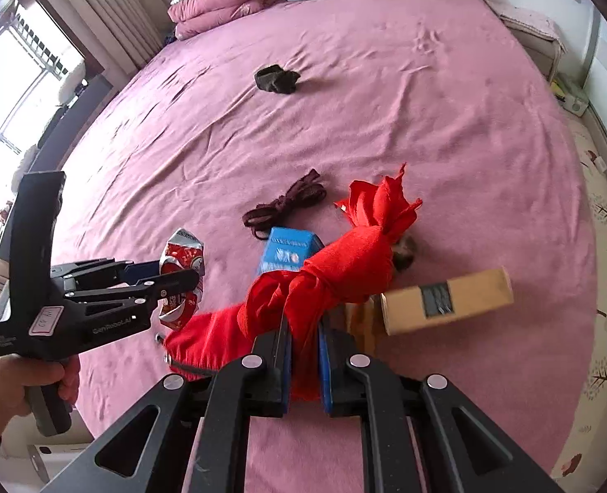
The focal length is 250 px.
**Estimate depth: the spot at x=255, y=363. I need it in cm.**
7.5cm

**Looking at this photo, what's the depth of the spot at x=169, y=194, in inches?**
15.6in

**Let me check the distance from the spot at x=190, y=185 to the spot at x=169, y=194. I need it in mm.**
47mm

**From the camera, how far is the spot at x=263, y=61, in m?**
0.508m

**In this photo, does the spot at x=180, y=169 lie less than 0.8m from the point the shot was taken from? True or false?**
true

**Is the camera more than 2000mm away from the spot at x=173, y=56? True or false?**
false

